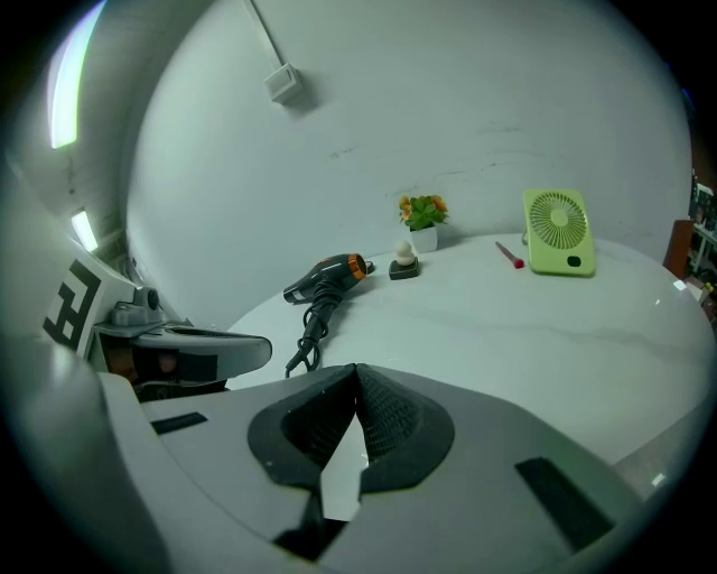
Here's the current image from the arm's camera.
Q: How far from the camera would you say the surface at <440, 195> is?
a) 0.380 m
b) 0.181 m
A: a
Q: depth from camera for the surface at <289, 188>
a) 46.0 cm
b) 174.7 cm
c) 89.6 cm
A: a
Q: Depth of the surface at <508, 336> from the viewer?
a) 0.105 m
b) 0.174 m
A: b
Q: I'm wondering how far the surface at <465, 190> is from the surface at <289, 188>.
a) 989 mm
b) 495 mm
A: b
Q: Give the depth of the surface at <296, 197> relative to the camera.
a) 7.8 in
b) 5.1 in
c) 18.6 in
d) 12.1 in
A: c
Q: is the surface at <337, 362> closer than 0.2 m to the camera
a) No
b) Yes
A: a
